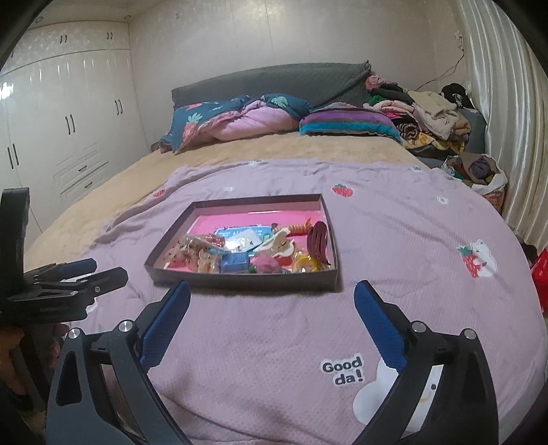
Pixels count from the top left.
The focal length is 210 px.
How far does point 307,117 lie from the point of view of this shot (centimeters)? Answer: Around 118.0 cm.
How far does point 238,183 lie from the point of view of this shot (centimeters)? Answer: Around 61.3 cm.
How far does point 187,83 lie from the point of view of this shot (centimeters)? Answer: Around 196.3 cm.
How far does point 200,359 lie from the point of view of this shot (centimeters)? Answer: Around 20.5 cm.
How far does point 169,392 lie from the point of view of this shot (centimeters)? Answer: Around 16.3 cm.
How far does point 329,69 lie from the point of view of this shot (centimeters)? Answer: Around 160.5 cm.
